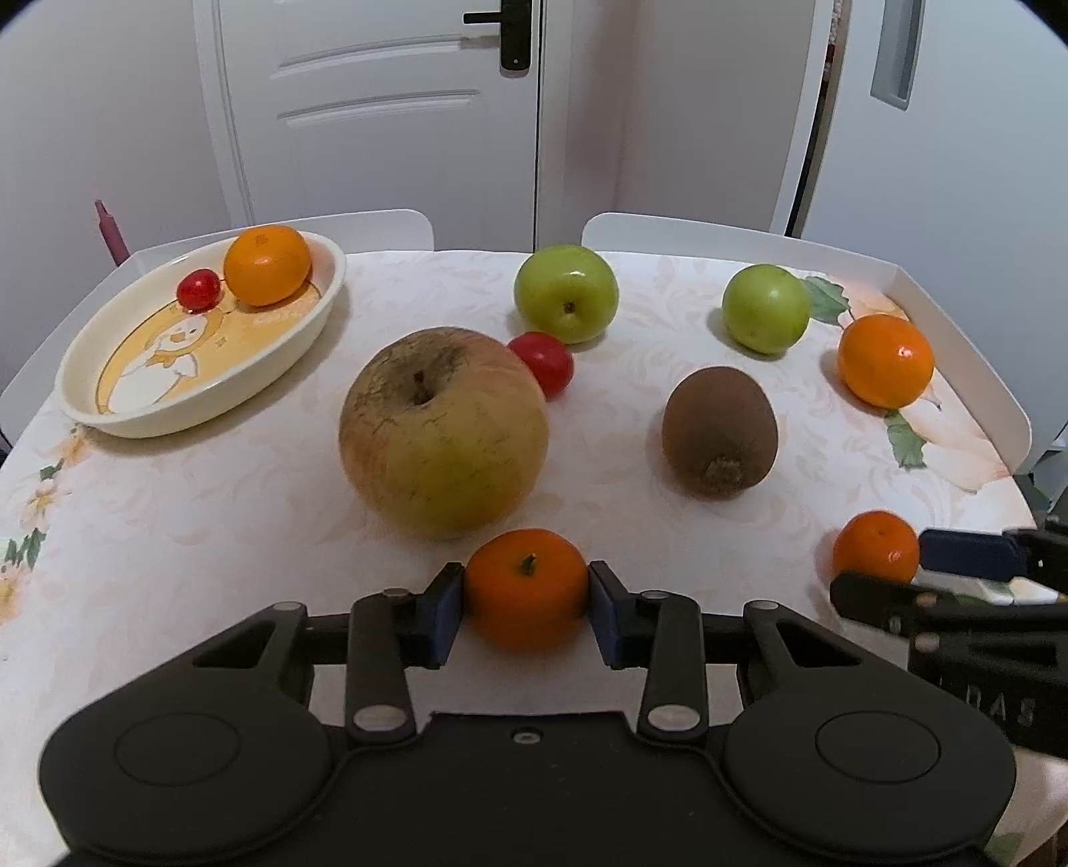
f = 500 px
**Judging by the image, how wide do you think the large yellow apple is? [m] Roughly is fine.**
approximately 0.07 meters

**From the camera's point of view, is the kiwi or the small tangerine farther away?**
the kiwi

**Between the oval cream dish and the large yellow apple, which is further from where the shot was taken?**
the oval cream dish

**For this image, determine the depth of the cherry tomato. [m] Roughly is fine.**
approximately 0.27 meters

